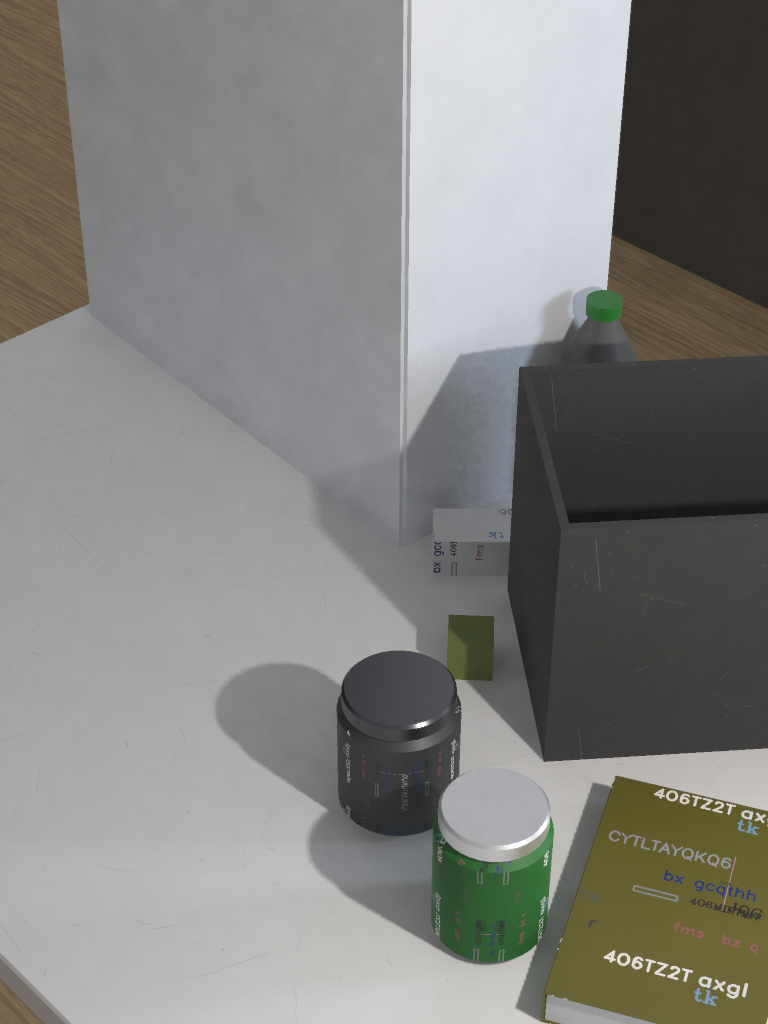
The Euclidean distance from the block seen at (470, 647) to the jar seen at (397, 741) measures 0.6 ft.
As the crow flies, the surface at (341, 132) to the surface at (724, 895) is 2.1 ft.
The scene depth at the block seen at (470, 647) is 4.9 ft.
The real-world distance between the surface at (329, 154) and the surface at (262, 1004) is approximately 2.1 ft.
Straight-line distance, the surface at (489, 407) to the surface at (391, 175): 0.9 ft.
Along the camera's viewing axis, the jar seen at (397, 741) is 4.3 ft out.
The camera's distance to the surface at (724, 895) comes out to 4.2 ft.
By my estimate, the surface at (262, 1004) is 4.1 ft from the camera.
